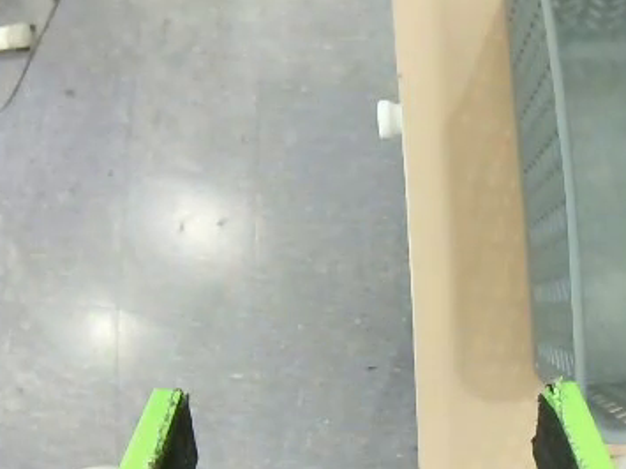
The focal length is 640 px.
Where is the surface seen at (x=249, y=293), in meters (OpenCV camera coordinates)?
(-0.127, 0.119, 1.279)

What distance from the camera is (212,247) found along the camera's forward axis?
1.30 metres

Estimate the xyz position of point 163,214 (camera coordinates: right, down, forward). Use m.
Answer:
(-0.314, -0.040, 1.320)

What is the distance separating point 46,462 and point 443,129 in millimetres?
1269

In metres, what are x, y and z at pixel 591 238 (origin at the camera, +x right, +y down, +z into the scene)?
(0.176, 0.005, 0.380)

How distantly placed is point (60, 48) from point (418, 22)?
4.057 feet

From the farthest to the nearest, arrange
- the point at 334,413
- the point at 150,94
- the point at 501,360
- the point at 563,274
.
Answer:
the point at 150,94 > the point at 334,413 > the point at 501,360 > the point at 563,274

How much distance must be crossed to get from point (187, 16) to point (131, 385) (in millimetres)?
814

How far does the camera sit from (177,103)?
1345mm

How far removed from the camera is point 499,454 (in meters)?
0.38

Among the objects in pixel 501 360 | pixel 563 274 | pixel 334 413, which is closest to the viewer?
pixel 563 274

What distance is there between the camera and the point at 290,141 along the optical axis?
4.272 feet

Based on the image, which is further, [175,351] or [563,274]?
[175,351]

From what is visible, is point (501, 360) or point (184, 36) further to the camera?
point (184, 36)

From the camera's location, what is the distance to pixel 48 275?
4.398 feet

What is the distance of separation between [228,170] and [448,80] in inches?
37.30

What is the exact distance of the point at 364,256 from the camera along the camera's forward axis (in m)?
1.26

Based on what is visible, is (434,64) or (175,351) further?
(175,351)

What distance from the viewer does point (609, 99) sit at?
38.7 cm

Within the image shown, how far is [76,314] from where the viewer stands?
132.2 cm

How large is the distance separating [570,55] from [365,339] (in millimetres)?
909

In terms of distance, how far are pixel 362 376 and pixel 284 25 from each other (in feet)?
2.47

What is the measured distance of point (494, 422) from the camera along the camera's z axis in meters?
0.38
